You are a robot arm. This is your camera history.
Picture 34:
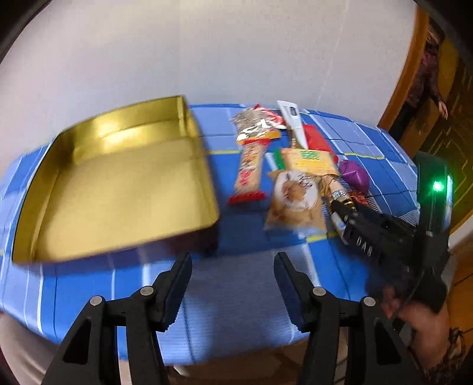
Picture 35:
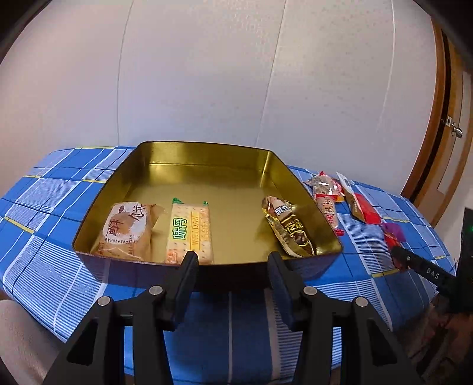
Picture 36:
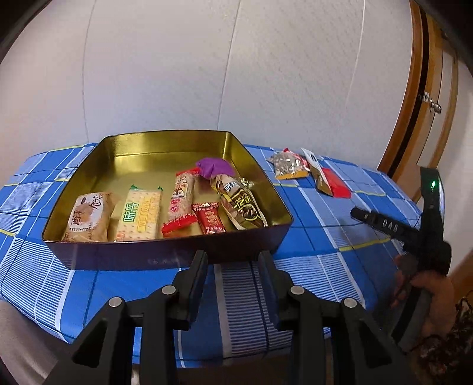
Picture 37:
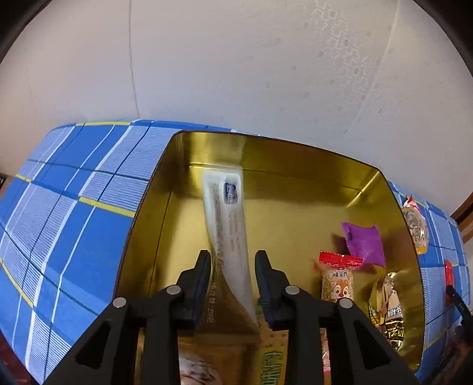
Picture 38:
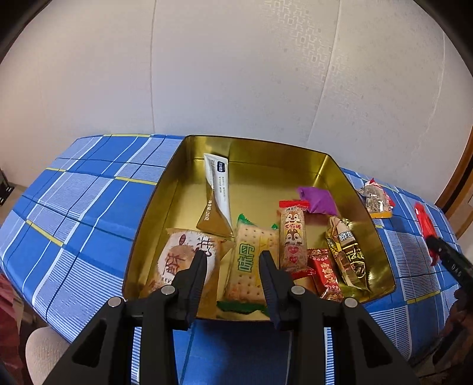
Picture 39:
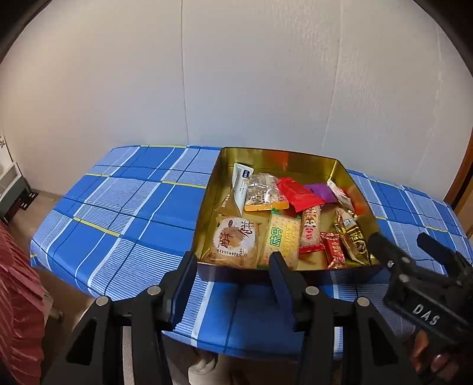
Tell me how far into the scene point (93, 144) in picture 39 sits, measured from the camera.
Point (93, 144) in picture 39 sits about 56.2 centimetres away.
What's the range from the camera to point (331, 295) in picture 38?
Estimated at 15.1 centimetres.
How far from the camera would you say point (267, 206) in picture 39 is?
29.4 centimetres from the camera.
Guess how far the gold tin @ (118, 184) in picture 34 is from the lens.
The camera is 21.7 centimetres from the gold tin @ (118, 184) in picture 34.
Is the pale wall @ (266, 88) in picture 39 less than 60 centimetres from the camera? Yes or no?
Yes.
